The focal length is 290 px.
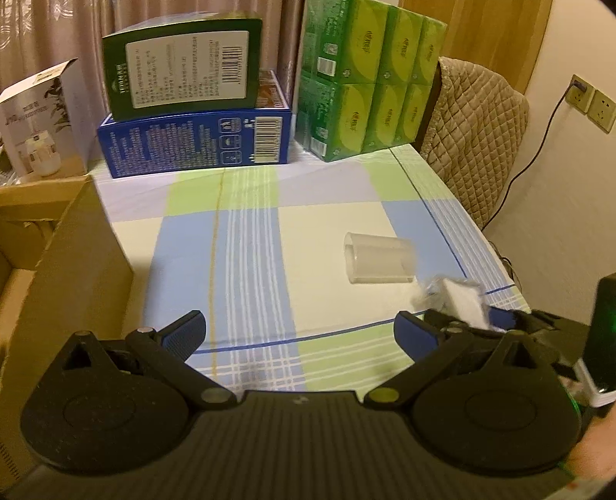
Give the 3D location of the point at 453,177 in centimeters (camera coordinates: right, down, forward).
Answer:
(41.0, -17.7, 68.1)

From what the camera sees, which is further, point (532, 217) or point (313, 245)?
point (532, 217)

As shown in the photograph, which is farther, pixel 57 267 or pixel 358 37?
pixel 358 37

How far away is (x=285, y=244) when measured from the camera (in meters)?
0.32

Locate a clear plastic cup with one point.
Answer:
(379, 260)

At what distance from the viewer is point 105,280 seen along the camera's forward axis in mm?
200

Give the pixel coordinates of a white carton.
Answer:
(42,123)

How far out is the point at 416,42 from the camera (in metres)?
0.35

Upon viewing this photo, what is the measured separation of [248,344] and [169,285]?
10.1 cm

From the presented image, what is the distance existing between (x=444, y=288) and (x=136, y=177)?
421 millimetres

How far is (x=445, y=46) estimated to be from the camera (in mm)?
466

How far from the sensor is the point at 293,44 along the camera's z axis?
1.07 m

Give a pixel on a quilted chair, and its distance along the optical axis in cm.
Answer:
[474, 131], 57.6 cm

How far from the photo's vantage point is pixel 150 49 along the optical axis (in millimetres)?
246

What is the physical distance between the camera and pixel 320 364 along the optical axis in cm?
23.4

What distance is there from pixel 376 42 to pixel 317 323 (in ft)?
1.23

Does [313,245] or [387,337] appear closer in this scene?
[387,337]

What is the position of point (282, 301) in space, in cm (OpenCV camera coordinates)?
(-1.8, 5.5, 27.2)

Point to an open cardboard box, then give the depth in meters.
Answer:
(69, 269), 0.146 meters

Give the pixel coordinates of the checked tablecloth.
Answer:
(246, 250)

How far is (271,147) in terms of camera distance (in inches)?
15.52

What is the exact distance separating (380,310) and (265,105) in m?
0.30

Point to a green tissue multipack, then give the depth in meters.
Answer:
[370, 77], 0.363 meters
